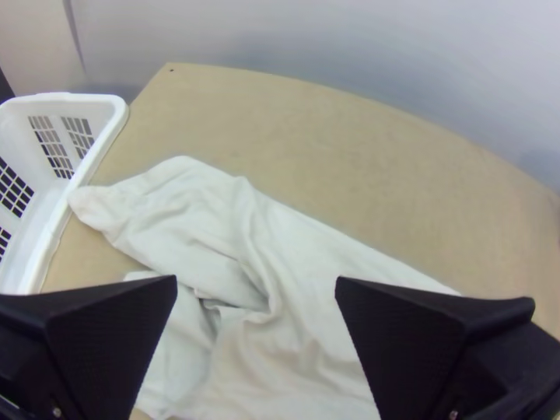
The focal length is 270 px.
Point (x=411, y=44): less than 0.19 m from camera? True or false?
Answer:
False.
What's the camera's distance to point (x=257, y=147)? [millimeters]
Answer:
Approx. 317 mm.
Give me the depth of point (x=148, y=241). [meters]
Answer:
Approx. 0.218 m.
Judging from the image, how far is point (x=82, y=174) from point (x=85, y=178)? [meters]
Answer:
Approx. 0.006 m.
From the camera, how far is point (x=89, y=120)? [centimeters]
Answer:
Approx. 34.5 cm.
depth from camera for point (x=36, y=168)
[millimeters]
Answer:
Approx. 436 mm.
